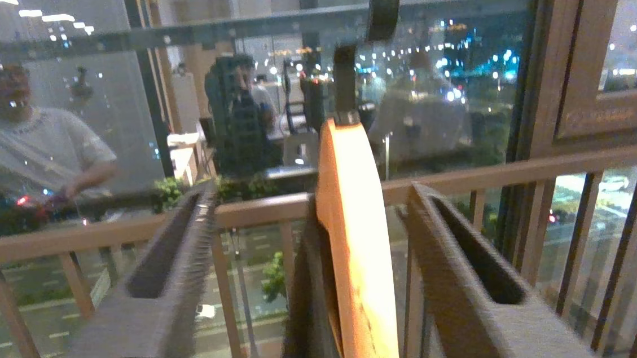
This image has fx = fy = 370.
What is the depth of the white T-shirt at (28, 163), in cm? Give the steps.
Actual size ≈ 12.9 cm
Edges: (22, 123), (34, 197)
Size in pixels = √((34 - 22)² + (197 - 123)²) = 75 px
Depth = focal length × actual size / size in pixels = 370 × 12.9 / 75 = 63.6 cm
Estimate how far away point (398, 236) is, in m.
0.727
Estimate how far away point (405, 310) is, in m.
0.785
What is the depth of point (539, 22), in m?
0.670
